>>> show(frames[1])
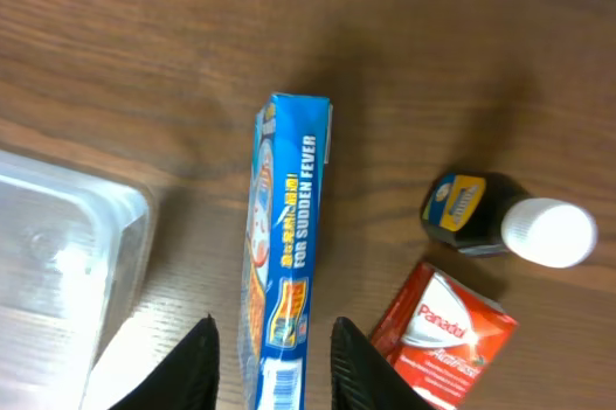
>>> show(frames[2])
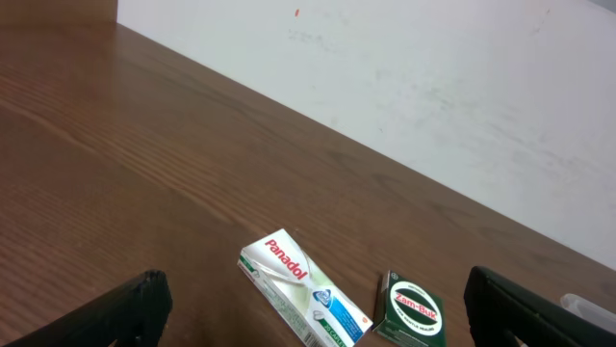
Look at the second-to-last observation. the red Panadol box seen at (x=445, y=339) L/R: right
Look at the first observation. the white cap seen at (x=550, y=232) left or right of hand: right
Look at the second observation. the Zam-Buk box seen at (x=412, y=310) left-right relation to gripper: right
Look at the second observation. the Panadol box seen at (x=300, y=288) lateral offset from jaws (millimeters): left: 8
